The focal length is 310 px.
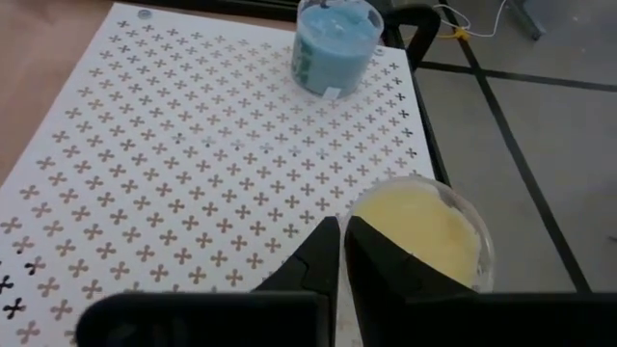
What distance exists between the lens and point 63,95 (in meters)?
0.167

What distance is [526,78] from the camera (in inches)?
77.30

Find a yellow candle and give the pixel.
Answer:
(424, 231)

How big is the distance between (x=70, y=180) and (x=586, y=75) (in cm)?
284.9

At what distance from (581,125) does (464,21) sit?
3.269 feet

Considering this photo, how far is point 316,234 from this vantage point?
0.089m

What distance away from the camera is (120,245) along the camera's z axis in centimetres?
13.2

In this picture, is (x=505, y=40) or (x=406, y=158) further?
(x=505, y=40)

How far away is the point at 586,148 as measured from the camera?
168.8cm

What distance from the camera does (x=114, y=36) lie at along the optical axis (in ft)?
0.651

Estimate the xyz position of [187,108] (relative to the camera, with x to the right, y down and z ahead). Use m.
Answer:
(-0.069, -0.038, 0.177)

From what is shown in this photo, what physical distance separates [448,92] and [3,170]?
181.8 cm

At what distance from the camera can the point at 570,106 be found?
1867 millimetres

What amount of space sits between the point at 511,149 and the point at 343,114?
5.565 feet

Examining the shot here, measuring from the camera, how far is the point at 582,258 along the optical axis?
1299 mm

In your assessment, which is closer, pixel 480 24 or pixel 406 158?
pixel 406 158

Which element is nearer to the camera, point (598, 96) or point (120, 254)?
point (120, 254)

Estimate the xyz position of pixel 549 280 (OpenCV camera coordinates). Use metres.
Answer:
(0.930, 0.404, 1.200)
